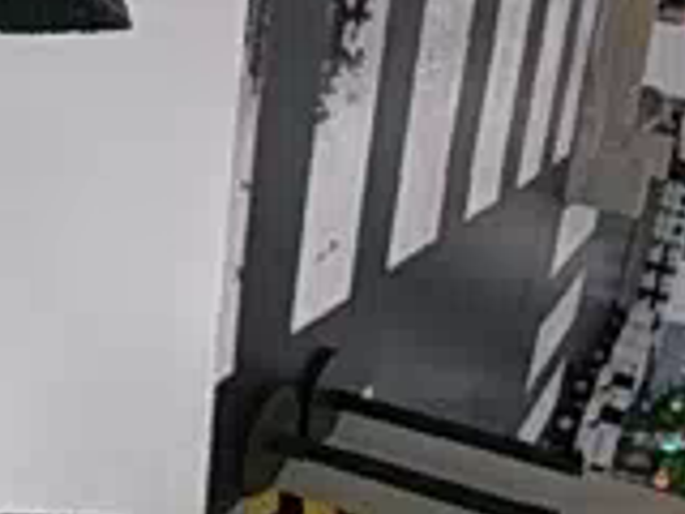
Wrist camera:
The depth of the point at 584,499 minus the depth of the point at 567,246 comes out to -14.6 feet.
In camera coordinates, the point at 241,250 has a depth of 7.8 feet.
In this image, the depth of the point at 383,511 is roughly 9.0 feet.
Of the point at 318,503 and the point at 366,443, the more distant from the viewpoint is the point at 366,443.
